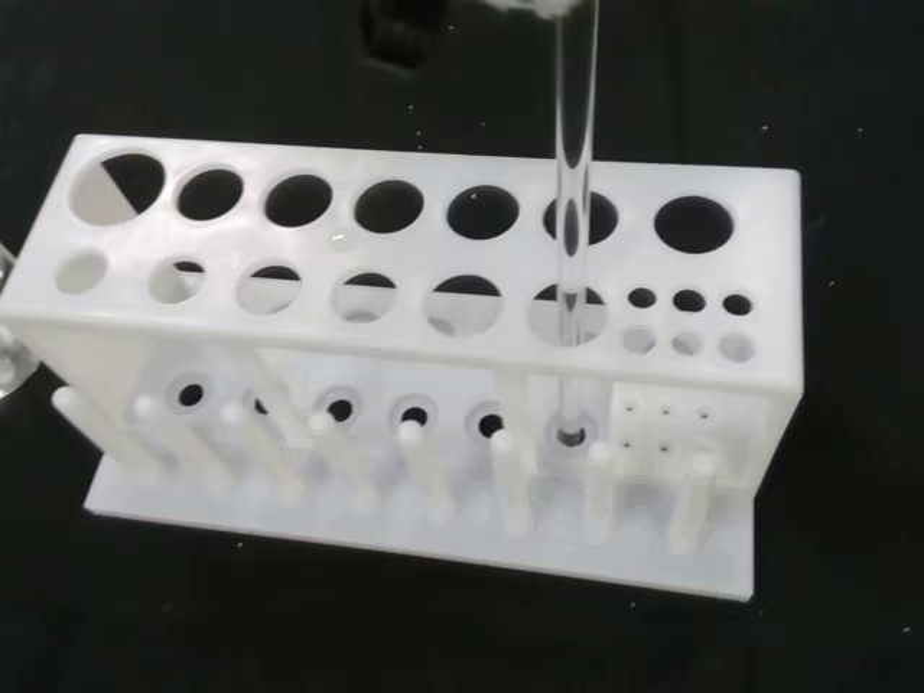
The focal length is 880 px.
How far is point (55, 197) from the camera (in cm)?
28.0
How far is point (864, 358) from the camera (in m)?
0.317
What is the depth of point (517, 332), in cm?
23.6
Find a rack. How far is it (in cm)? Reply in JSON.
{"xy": [433, 257], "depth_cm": 25.1}
